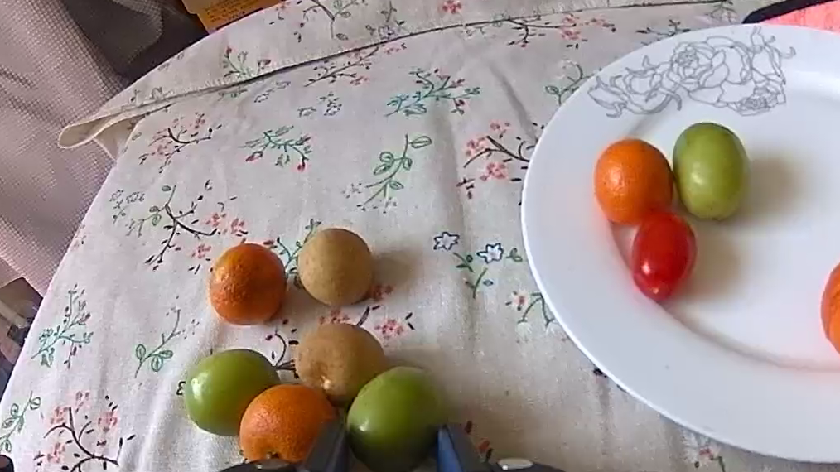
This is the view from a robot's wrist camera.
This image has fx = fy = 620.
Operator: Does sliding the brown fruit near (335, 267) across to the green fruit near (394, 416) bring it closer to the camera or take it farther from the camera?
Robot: Closer.
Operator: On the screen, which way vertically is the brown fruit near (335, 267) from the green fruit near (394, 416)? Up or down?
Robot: Up.
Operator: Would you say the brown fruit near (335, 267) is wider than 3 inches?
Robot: No.
